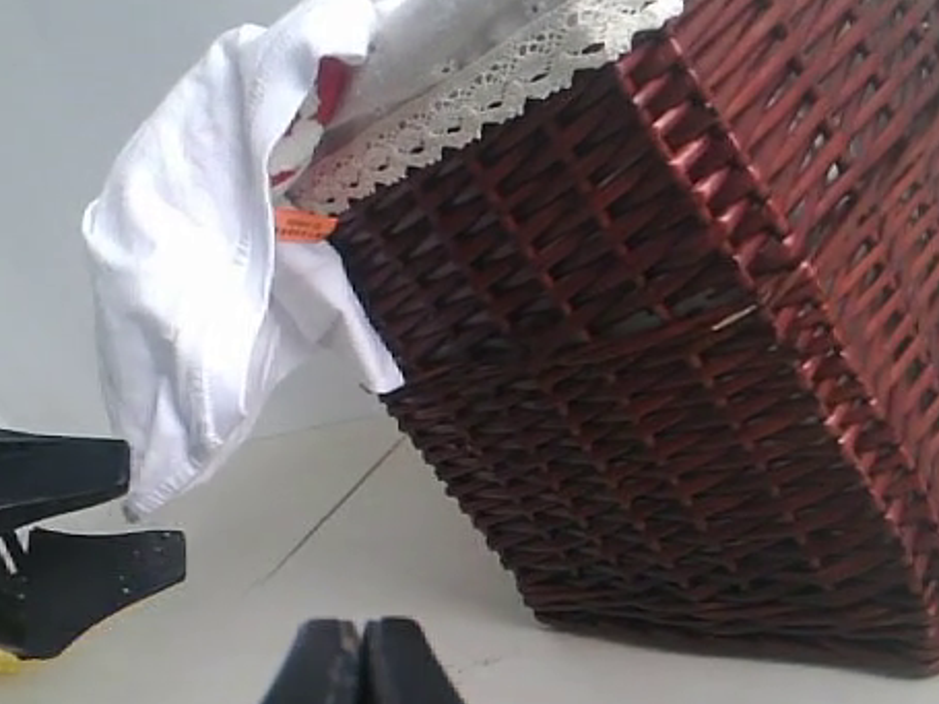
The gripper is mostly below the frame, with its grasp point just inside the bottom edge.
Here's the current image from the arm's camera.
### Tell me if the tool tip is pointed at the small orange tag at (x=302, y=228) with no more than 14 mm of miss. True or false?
false

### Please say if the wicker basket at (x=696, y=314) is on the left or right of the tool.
right

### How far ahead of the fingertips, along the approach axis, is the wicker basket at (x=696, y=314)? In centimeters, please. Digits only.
30.6

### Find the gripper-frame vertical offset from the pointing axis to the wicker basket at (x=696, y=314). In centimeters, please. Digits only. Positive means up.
-3.9

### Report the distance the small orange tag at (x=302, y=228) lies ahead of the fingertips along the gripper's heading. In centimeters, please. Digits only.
41.5

